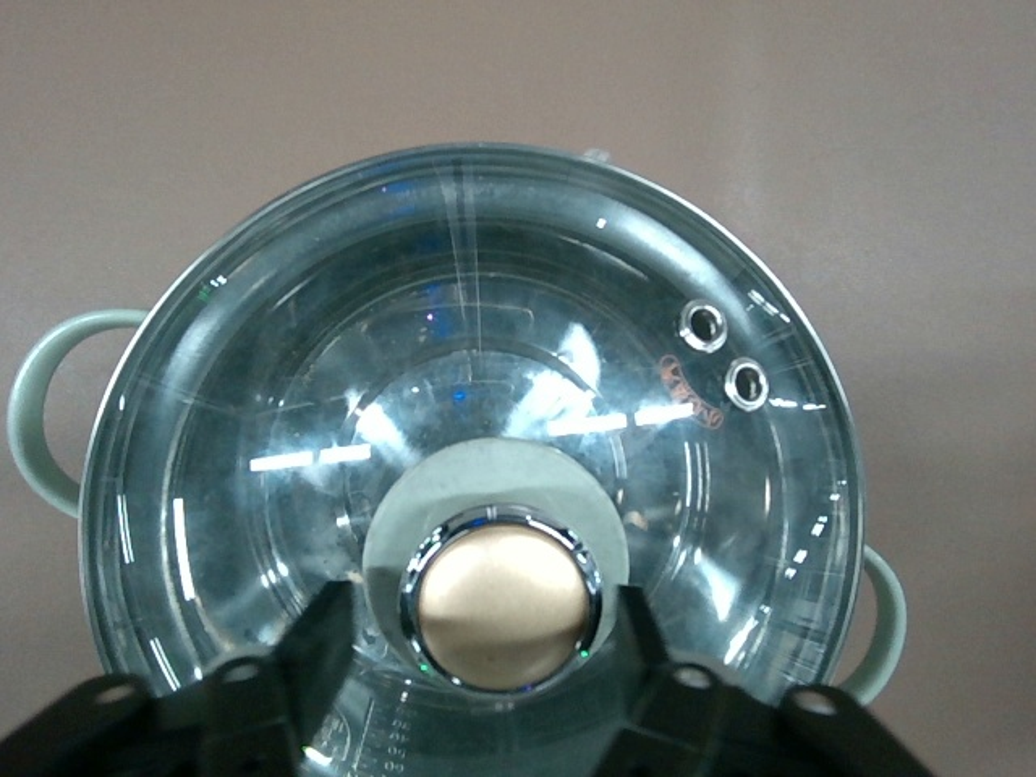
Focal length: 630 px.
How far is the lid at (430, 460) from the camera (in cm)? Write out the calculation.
Actual size ≈ 22.2 cm
Edge pixels: (89, 460), (857, 460)
Size in the image = 857 - 89 = 768 px
Distance from the camera = focal length * actual size / size in the image = 630 * 22.2 / 768 = 18.2 cm
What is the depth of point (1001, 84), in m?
0.340
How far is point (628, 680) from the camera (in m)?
0.131
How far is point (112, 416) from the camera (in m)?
0.178
